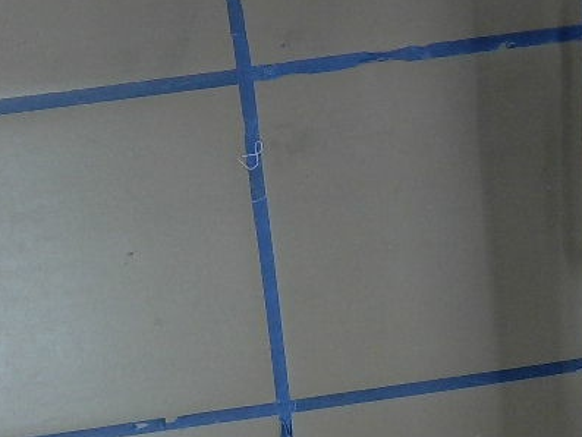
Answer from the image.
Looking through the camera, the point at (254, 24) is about 44.9 cm away.
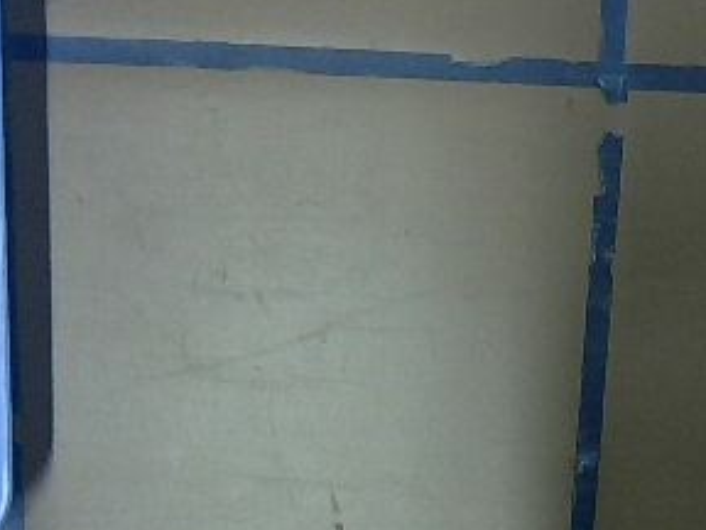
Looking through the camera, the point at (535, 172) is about 44.3 cm away.
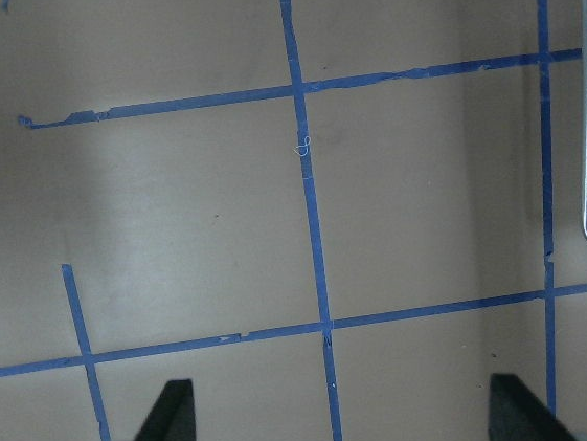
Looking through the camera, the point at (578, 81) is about 45.7 cm away.
